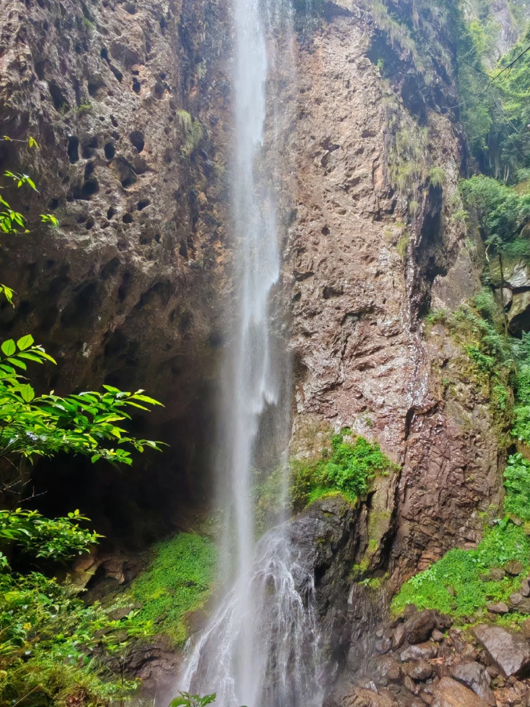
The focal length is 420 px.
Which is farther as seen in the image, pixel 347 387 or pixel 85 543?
pixel 347 387

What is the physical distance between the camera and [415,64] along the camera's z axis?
14.3 meters

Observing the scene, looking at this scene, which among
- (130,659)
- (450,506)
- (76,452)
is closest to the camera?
(76,452)

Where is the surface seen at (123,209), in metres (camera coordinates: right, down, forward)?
(-2.90, -2.97, 8.58)

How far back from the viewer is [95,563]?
8.93 metres

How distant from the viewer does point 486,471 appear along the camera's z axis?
8.72m

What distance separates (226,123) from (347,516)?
1199 centimetres

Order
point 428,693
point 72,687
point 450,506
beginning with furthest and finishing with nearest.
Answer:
point 450,506 → point 428,693 → point 72,687

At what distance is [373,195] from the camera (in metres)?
11.6

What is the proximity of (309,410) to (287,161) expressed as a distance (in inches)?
309

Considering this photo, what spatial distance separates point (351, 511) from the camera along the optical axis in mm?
8430

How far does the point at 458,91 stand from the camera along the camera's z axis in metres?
16.1

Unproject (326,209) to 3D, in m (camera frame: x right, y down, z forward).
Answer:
(1.75, -4.08, 11.85)

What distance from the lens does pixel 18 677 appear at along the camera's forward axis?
207 cm

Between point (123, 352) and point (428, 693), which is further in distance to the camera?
point (123, 352)

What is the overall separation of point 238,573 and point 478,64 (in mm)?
19966

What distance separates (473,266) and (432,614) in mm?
9392

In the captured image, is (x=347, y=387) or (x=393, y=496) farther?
(x=347, y=387)

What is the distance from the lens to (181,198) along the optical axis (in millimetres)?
10266

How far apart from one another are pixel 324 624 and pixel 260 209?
10581 mm

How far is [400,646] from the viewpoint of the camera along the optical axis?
22.5 feet

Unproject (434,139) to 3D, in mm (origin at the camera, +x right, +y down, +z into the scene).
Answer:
(5680, -7180, 14000)

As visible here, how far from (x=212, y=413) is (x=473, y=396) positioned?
6664 millimetres
